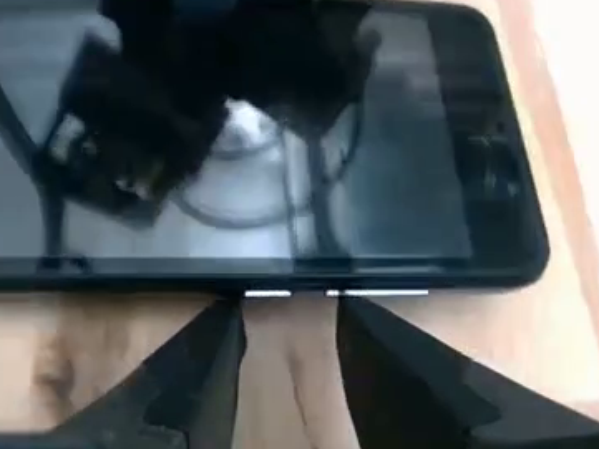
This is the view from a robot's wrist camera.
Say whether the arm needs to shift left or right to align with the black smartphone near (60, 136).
Left
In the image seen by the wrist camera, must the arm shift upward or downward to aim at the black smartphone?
Up
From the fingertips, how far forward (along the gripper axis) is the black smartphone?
About 1.4cm
